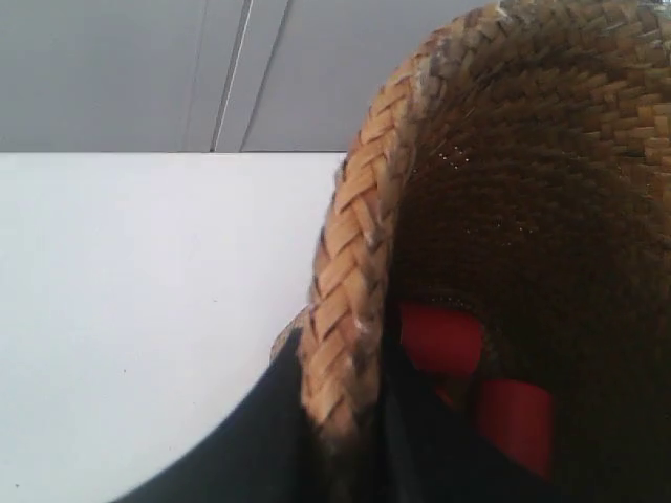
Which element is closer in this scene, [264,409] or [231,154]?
[264,409]

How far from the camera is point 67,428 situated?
10.80 inches

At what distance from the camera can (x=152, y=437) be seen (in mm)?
286

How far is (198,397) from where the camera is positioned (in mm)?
303

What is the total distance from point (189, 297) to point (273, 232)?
0.252 feet

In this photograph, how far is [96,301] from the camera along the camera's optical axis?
0.309 meters

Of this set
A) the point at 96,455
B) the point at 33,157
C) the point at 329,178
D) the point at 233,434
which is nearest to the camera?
the point at 233,434

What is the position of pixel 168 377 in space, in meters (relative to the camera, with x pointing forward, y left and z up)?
(0.303, 0.096, -0.087)

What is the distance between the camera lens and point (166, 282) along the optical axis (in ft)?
1.079

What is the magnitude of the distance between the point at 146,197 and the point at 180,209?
0.93 inches

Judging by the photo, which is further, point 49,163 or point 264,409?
point 49,163

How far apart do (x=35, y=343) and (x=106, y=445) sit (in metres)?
0.069

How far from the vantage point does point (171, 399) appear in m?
0.298

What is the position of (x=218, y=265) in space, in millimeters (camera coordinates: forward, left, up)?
(347, 77, -25)

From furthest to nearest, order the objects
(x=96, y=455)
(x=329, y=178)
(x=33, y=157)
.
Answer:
(x=329, y=178) → (x=33, y=157) → (x=96, y=455)

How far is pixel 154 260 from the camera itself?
33.3 centimetres

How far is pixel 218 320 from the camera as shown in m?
0.329

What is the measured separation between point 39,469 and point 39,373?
0.049 m

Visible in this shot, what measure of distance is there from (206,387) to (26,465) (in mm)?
94

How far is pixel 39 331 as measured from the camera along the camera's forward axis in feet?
0.957

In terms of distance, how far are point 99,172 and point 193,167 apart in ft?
0.204

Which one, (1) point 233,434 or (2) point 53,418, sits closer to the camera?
(1) point 233,434

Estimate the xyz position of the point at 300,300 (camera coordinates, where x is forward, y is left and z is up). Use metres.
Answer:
(0.354, 0.023, -0.049)
